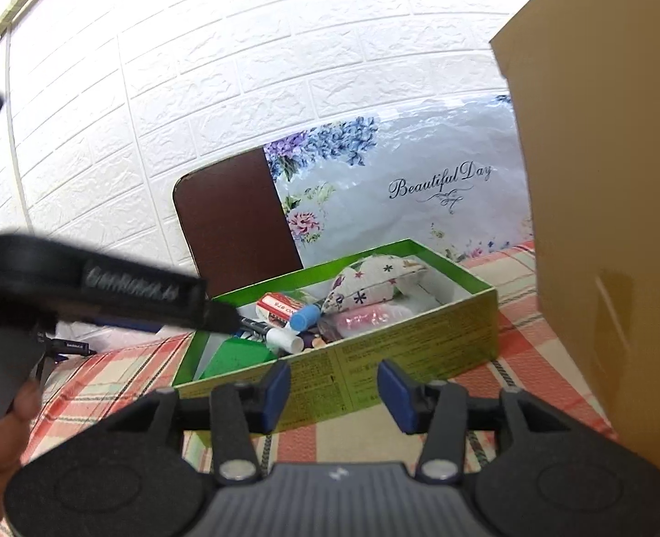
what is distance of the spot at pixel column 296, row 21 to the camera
approximately 42.4 cm
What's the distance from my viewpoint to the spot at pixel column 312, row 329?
approximately 30.8 cm
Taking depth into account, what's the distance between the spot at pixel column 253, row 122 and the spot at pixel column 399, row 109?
approximately 21.9 cm
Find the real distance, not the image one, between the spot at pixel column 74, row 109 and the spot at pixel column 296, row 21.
approximately 42.7 cm
